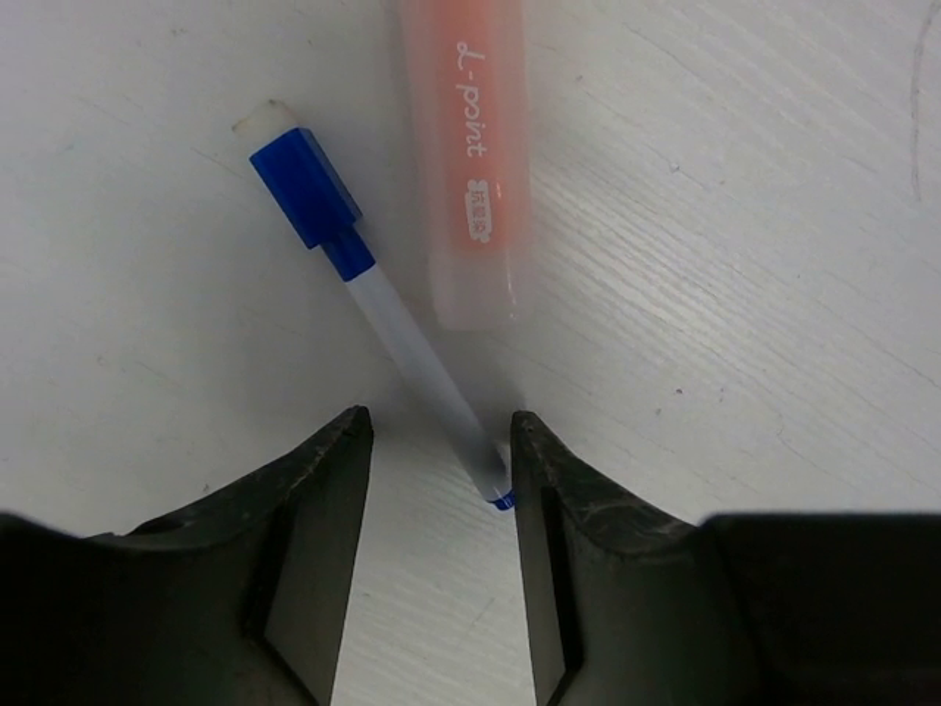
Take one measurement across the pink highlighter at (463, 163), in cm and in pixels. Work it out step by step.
Real size ≈ 2.3 cm
Endpoints: (421, 166), (527, 159)
Size in the image = √((527 − 421)² + (166 − 159)²) = 106 px
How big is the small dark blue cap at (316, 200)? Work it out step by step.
Real size ≈ 3.2 cm
Endpoints: (276, 140), (362, 271)
Size in the image = √((362 − 276)² + (271 − 140)²) = 157 px
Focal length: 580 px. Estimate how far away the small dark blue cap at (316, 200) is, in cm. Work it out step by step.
Distance from the camera = focal length × real size ÷ size in the image = 580 × 3.2 ÷ 157 = 11.8 cm
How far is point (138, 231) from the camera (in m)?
0.138
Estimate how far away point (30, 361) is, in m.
0.150
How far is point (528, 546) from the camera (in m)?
0.115
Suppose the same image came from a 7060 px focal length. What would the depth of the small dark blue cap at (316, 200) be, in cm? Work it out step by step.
Distance from the camera = focal length × real size ÷ size in the image = 7060 × 3.2 ÷ 157 = 143.9 cm
